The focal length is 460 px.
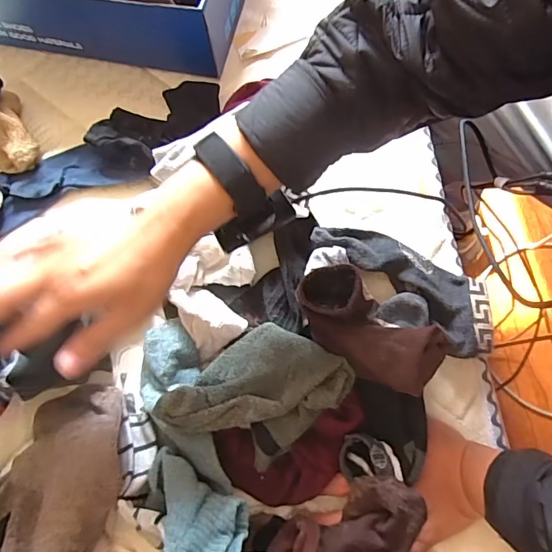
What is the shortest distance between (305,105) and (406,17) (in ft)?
0.28

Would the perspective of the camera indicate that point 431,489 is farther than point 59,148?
No

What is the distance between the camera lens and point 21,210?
50.1 centimetres

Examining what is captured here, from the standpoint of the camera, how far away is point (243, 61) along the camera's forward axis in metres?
0.54

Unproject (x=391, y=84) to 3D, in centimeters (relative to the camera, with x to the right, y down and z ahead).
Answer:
(8.1, -13.5, 30.3)

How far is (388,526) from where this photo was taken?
380mm

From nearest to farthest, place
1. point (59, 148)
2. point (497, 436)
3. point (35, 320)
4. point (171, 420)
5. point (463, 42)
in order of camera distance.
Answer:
point (463, 42) → point (35, 320) → point (171, 420) → point (497, 436) → point (59, 148)

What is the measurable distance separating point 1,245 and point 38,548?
285mm

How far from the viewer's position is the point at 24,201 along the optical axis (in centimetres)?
50.2

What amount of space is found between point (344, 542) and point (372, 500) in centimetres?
4.3

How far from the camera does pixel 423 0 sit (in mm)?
273

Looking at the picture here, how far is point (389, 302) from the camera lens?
1.468 feet

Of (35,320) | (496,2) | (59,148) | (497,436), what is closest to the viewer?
(496,2)

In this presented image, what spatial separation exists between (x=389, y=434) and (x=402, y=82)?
0.30m

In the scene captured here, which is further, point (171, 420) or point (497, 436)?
point (497, 436)

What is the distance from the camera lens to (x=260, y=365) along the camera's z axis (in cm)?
41.9

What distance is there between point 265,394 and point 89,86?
1.349 ft

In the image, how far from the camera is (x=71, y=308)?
0.32 metres

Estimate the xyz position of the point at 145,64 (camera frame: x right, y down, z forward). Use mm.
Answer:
(-159, -259, 539)

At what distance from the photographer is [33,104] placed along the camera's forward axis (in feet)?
1.76

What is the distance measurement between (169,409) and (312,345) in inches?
5.26

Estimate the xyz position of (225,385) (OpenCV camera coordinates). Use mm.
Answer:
(-43, 91, 412)

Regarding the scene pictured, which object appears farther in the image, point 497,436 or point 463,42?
point 497,436
